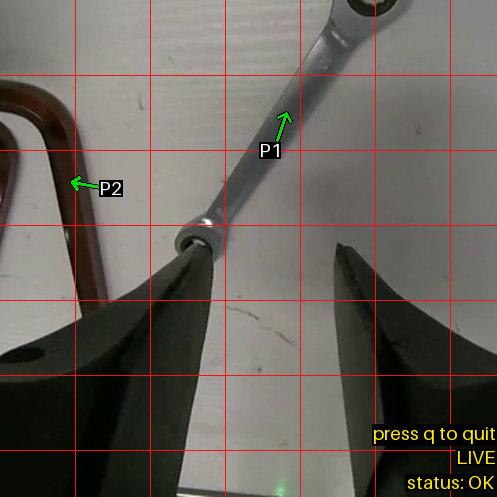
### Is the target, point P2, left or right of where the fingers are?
From what I can see, left.

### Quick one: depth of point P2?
Looks like 21.2 cm.

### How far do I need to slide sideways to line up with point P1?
0.3 cm to the right.

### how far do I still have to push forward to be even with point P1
6.3 cm along the approach axis.

